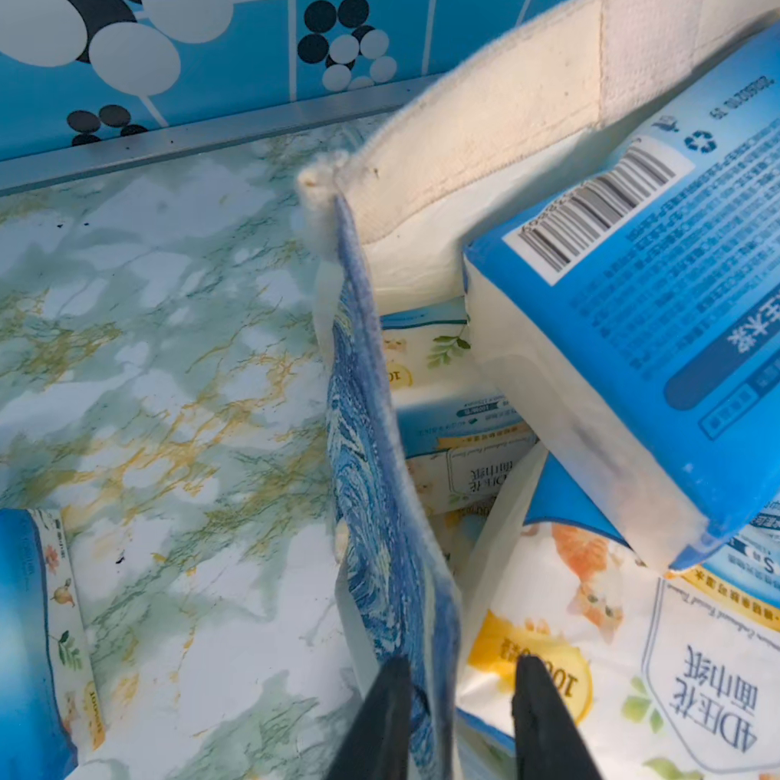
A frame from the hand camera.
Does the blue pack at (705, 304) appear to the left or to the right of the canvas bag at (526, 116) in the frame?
Right.
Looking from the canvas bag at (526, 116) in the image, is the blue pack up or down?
Down.
